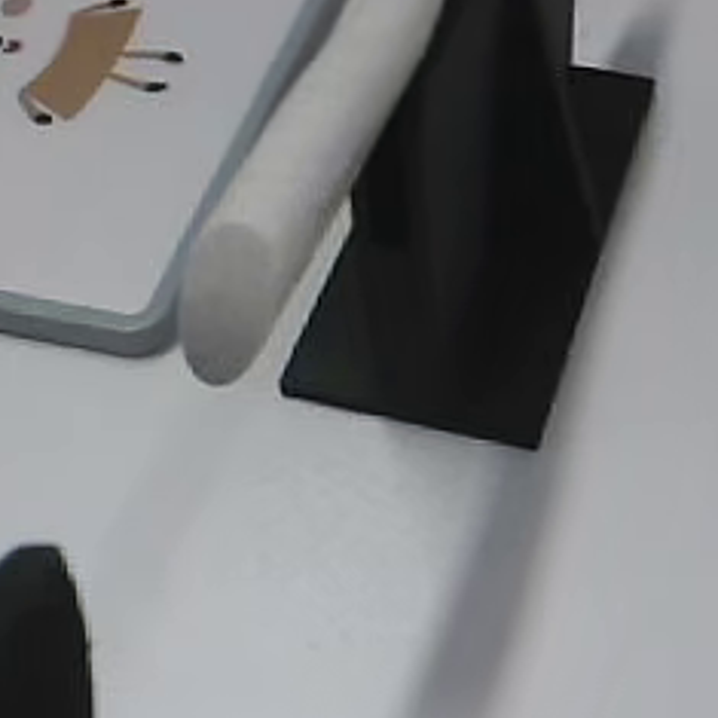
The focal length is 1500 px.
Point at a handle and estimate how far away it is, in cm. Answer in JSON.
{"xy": [252, 252], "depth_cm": 26.9}
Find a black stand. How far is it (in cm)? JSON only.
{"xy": [447, 313], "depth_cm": 40.6}
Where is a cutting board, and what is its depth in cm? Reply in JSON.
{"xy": [25, 181], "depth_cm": 48.0}
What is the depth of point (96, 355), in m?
0.44
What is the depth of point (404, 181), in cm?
34.7
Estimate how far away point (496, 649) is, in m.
0.38
